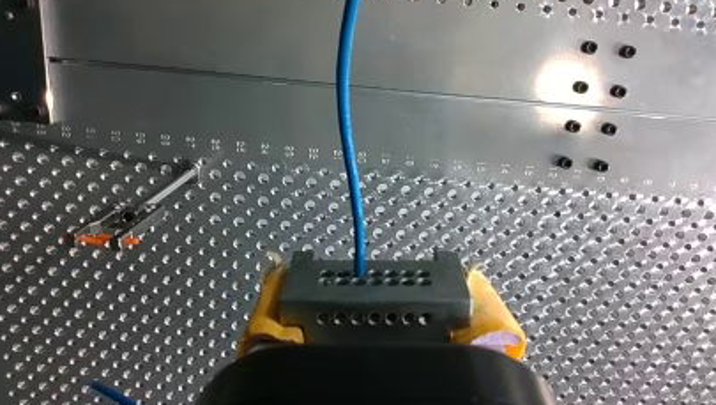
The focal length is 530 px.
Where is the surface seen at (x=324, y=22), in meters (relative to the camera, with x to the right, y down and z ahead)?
(-0.026, -0.137, 0.411)

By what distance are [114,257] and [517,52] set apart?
1.239ft

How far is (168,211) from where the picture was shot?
45.7 cm

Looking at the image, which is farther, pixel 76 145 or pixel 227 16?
pixel 76 145

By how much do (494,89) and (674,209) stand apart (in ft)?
0.621

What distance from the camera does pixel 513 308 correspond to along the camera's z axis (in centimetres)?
48.0

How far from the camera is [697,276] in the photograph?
468 mm

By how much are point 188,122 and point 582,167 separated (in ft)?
1.066

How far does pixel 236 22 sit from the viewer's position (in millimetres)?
412

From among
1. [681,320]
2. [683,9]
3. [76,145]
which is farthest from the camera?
[681,320]

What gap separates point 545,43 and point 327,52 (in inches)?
6.61

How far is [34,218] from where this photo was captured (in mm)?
458

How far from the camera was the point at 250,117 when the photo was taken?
433 mm

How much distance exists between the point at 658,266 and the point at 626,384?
0.123 meters

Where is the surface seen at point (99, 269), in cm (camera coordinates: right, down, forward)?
(-22.6, 5.9, 47.2)

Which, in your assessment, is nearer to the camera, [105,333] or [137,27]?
[137,27]

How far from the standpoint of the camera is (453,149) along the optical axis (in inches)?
17.23

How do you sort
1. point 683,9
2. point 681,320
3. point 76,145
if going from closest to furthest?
point 683,9, point 76,145, point 681,320

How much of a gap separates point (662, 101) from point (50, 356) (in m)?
0.577

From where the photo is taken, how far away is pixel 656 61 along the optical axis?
0.416m

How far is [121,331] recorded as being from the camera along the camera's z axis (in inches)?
19.25

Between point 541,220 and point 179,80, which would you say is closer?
point 179,80

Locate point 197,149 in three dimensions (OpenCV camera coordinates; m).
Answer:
(-0.132, -0.043, 0.441)
